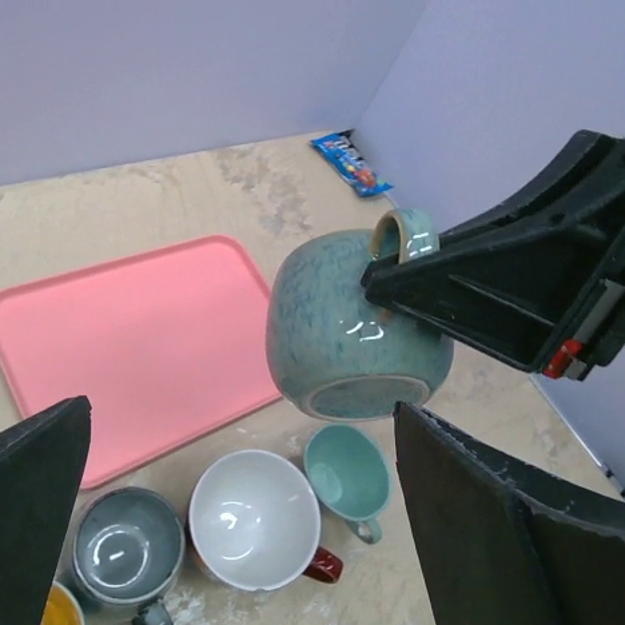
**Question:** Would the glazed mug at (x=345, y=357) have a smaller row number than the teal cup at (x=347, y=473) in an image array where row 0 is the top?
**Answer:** yes

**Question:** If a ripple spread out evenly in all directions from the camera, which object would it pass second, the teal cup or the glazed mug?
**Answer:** the teal cup

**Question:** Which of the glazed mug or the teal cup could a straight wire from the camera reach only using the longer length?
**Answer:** the teal cup

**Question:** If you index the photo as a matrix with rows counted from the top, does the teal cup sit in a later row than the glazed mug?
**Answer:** yes

